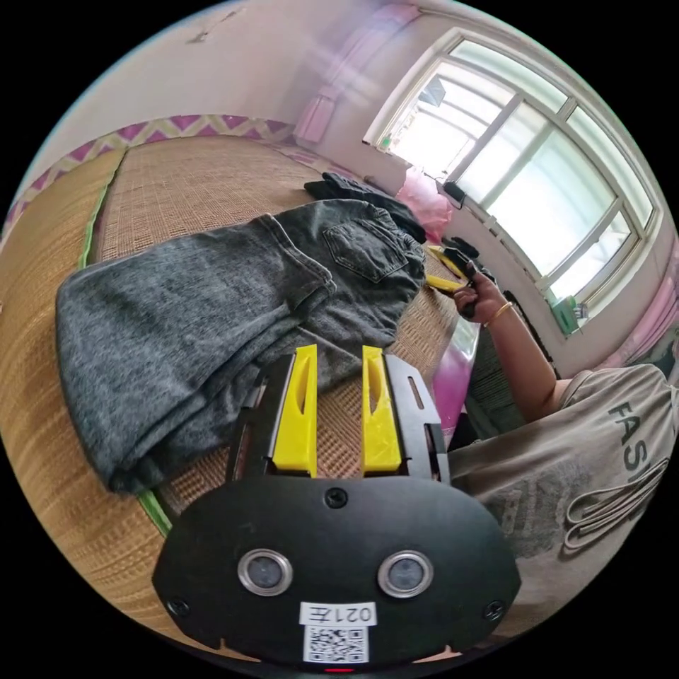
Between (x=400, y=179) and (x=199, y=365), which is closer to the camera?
(x=199, y=365)

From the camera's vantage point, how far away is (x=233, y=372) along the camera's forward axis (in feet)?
0.845

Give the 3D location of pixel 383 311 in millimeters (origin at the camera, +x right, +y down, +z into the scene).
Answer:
(101, -79, 464)

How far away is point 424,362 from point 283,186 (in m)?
0.957

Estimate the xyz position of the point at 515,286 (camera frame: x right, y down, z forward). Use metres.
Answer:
(1.745, -0.583, 1.489)

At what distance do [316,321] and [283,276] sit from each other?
4.86 inches

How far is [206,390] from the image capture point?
22.9 cm

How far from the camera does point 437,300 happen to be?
72.9 centimetres

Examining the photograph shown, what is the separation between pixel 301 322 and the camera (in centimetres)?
35.0

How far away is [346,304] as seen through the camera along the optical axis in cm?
43.0

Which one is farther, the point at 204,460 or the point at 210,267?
the point at 210,267

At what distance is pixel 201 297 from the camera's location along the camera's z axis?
0.292m

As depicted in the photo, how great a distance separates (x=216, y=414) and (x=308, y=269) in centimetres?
33.0

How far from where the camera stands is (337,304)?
0.418 meters

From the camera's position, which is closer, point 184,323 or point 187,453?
point 187,453

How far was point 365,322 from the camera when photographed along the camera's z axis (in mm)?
412

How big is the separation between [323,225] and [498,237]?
6.467 ft

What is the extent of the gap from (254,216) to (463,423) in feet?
3.604

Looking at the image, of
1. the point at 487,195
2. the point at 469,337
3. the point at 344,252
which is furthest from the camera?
the point at 487,195

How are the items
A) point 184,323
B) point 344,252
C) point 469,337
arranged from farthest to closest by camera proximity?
point 469,337 → point 344,252 → point 184,323

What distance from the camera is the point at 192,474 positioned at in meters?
0.172

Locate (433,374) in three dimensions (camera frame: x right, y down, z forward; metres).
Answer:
(0.243, 0.078, 0.487)

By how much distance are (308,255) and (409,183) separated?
4.448 ft
